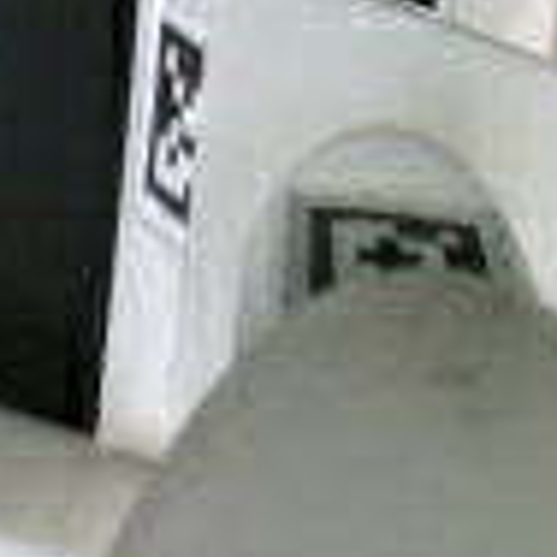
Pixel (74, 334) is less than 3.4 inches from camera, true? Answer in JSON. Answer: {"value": false}
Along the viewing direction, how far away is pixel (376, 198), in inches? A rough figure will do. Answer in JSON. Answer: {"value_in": 4}
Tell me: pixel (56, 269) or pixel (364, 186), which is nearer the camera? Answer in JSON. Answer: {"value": "pixel (364, 186)"}
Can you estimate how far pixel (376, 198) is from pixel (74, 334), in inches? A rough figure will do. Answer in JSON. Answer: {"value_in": 4}
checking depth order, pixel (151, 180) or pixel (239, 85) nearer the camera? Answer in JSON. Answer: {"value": "pixel (239, 85)"}
